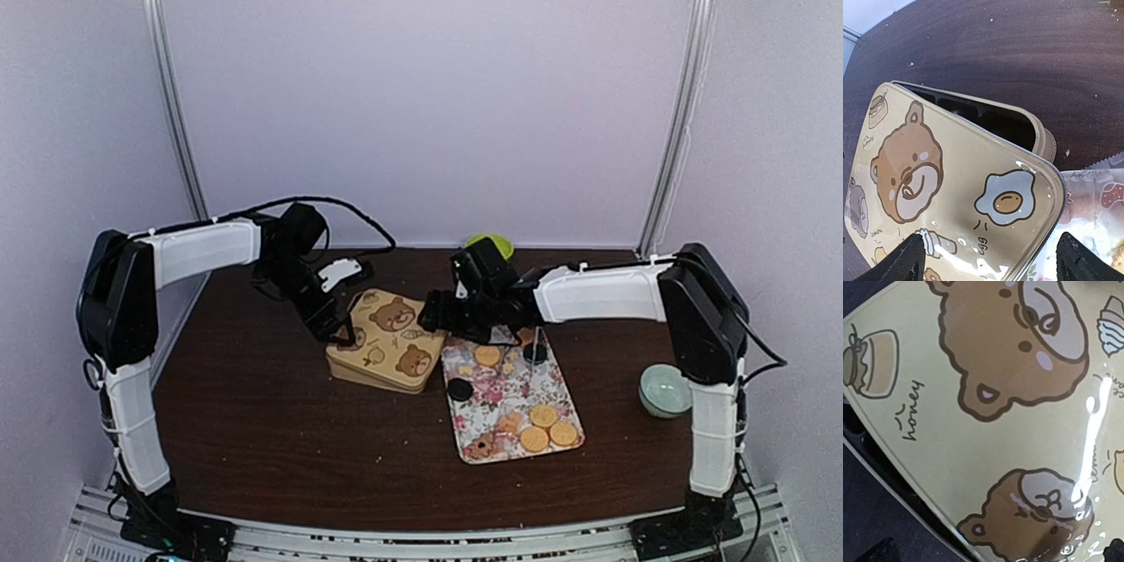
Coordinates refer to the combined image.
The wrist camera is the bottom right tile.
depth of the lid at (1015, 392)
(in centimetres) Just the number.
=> 10
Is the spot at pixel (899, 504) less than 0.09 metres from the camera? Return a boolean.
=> False
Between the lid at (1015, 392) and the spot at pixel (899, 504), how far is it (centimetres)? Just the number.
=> 13
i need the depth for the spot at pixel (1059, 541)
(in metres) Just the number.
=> 0.10
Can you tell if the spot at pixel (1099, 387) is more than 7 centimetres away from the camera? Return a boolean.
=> True
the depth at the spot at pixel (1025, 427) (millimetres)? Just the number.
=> 103
